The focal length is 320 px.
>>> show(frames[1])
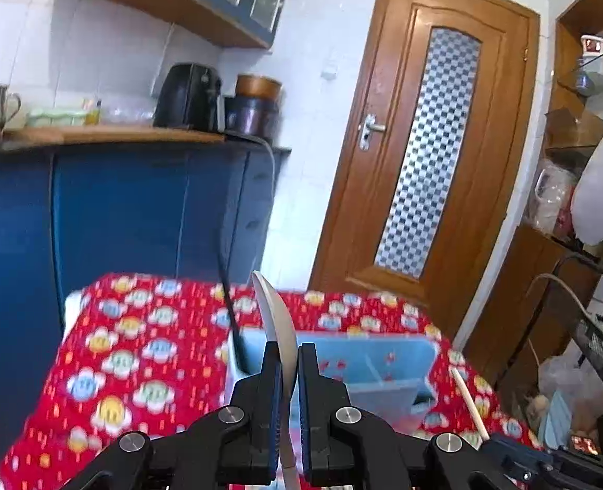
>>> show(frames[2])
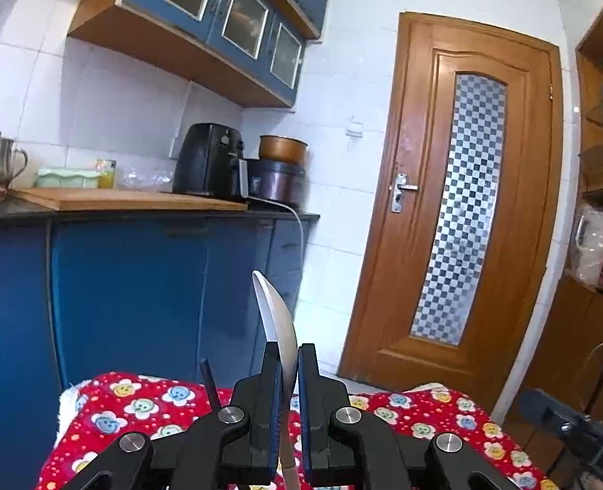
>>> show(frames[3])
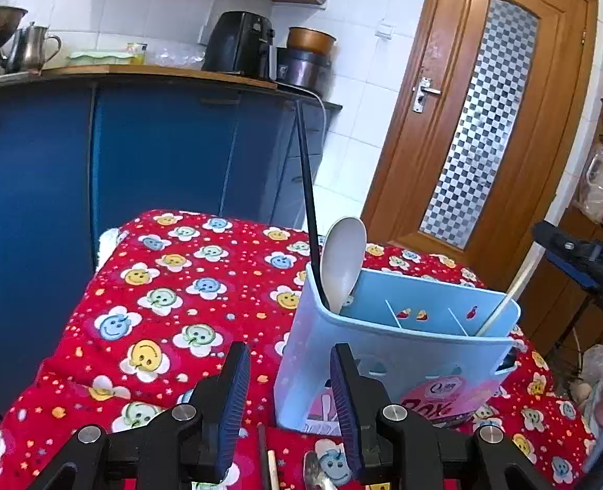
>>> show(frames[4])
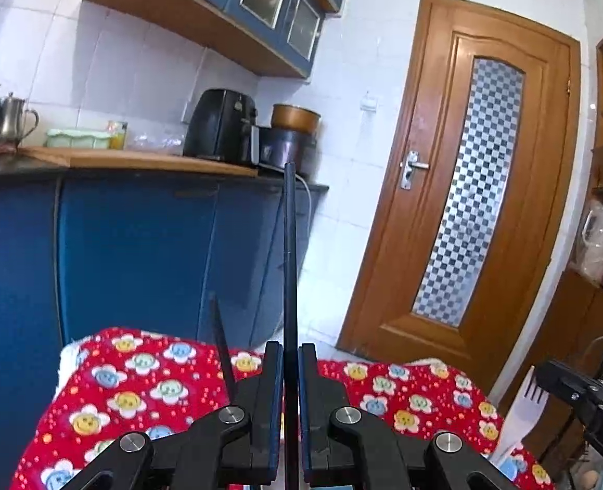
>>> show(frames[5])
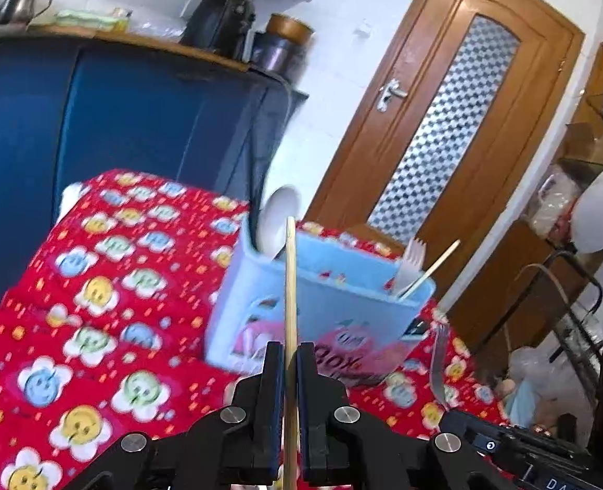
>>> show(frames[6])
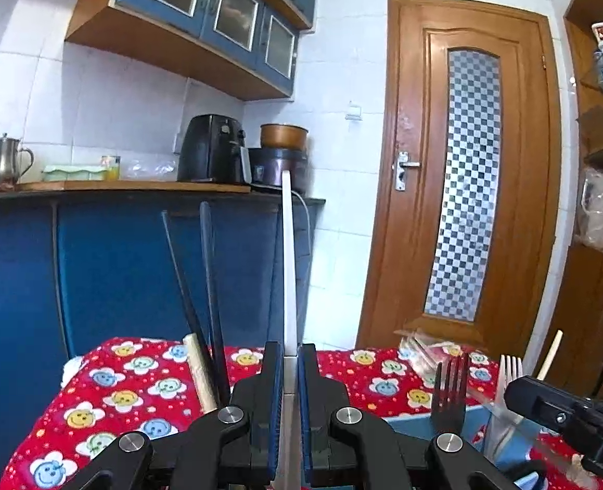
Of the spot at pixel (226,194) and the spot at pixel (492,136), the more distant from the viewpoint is the spot at pixel (492,136).
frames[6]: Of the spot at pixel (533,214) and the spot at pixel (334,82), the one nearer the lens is the spot at pixel (533,214).
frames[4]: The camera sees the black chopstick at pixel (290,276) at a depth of 14.4 centimetres.
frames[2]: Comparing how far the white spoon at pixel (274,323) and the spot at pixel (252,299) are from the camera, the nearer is the white spoon at pixel (274,323).
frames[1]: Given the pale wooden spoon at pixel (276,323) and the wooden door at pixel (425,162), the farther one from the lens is the wooden door.
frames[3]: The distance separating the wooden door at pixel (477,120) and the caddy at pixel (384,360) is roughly 147.0 centimetres.
